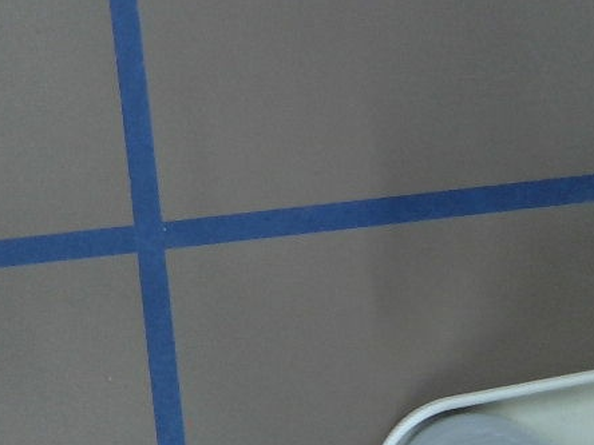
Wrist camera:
1. Camera-to-pixel [7, 116] range? In millimetres, please. Answer in JSON.
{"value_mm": 227}
2. What's the range from the camera to pixel [236, 96]? In millimetres, please. Answer in JSON.
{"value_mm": 224}
3. What's the range from the camera to pixel [62, 75]? In millimetres, please. Answer in JSON.
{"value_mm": 227}
